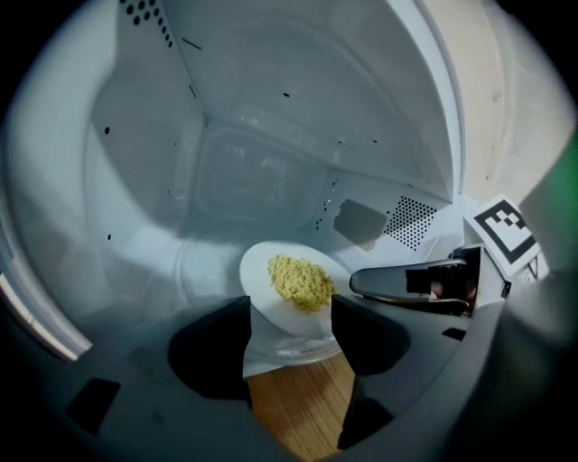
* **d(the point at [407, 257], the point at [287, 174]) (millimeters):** 265
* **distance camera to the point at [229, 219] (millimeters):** 264
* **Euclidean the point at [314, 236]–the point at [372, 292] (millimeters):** 231
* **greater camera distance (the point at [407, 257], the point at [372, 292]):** point at [407, 257]
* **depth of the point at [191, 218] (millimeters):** 207
